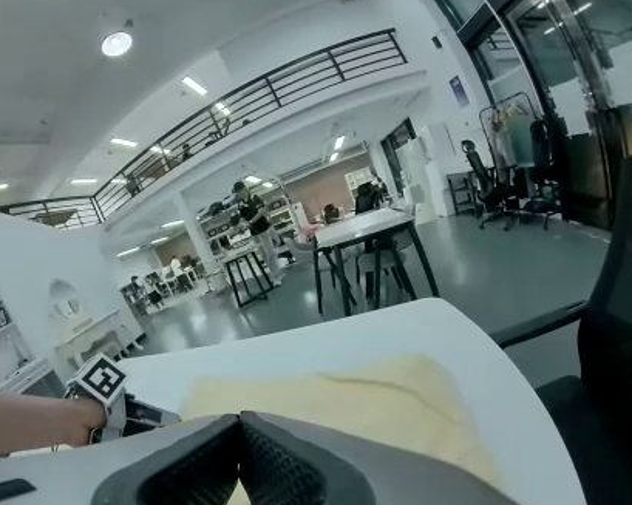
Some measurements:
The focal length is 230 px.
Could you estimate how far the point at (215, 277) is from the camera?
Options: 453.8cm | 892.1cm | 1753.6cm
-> 453.8cm
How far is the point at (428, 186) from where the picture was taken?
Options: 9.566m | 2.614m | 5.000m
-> 5.000m
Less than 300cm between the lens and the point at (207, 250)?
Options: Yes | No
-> No
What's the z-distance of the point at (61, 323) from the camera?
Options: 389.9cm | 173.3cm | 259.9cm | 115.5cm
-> 173.3cm
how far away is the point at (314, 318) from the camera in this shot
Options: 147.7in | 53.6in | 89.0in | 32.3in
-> 89.0in
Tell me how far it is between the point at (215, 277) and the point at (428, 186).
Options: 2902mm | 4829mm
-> 4829mm
